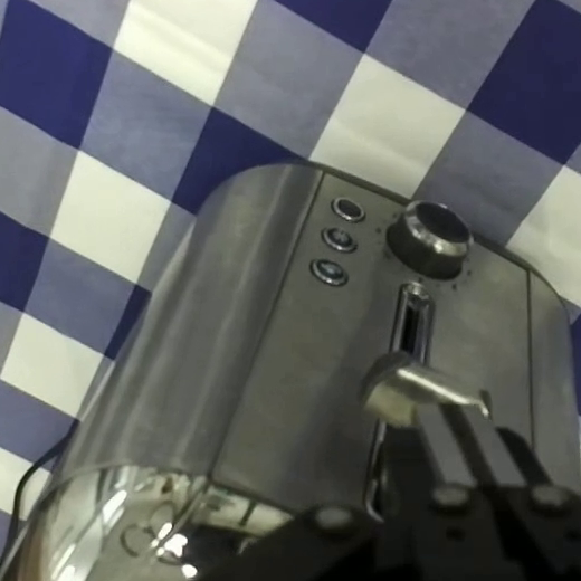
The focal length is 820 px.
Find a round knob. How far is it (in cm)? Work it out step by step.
Pixel: (431, 237)
Edges: (401, 214), (462, 268)
Size in pixels = sqrt((462 - 401)^2 + (268 - 214)^2) = 81 px
Actual size: about 2.6 cm
Distance = focal length * actual size / size in pixels = 820 * 2.6 / 81 = 26.3 cm
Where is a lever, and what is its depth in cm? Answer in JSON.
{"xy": [408, 387], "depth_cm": 18.7}
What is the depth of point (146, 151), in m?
0.318
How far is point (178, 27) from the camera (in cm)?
29.0
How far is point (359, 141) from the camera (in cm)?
30.0
